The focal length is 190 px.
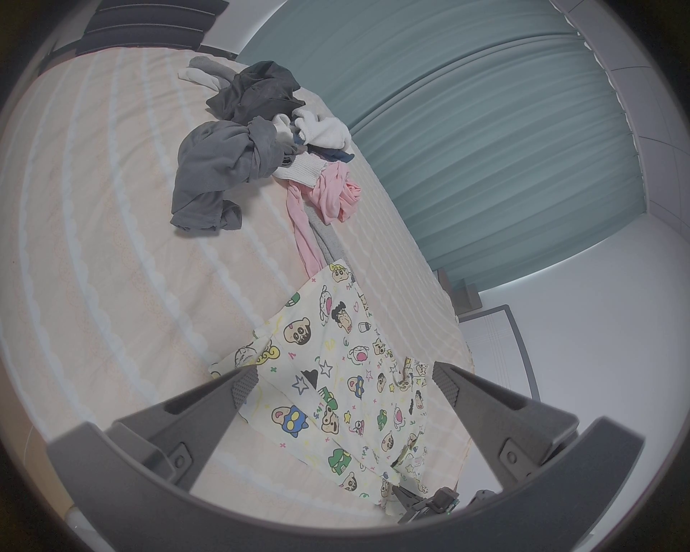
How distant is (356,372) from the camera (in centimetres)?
32.8

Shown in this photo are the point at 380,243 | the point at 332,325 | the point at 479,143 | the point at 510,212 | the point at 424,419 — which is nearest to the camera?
the point at 332,325

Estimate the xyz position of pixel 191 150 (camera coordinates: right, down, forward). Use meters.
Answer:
(-0.168, -0.138, 0.144)

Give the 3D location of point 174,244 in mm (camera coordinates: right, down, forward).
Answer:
(-210, -39, 180)

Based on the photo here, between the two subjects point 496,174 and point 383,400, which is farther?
point 496,174

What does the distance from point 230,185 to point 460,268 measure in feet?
5.866

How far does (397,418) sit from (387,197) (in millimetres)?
1080

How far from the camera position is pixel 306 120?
32.2 cm

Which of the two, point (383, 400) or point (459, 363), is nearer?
point (383, 400)

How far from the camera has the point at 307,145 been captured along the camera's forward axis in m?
0.414

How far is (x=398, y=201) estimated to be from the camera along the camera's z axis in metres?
1.364

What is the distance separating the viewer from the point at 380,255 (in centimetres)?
63.7

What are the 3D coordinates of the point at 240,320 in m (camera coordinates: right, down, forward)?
(-0.134, 0.057, 0.219)

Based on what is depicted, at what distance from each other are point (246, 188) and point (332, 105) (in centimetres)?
140.4

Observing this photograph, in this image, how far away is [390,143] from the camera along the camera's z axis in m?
1.147

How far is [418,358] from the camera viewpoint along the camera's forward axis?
58.7 cm

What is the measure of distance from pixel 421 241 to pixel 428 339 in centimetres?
98.4

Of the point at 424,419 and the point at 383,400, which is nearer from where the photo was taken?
the point at 383,400

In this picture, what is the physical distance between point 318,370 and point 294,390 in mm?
53

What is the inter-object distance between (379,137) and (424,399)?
1.537 m

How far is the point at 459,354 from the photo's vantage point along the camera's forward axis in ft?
2.490

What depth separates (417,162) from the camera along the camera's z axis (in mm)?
1152

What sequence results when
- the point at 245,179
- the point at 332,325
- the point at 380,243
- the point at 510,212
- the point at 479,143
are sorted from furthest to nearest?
the point at 510,212, the point at 479,143, the point at 380,243, the point at 332,325, the point at 245,179
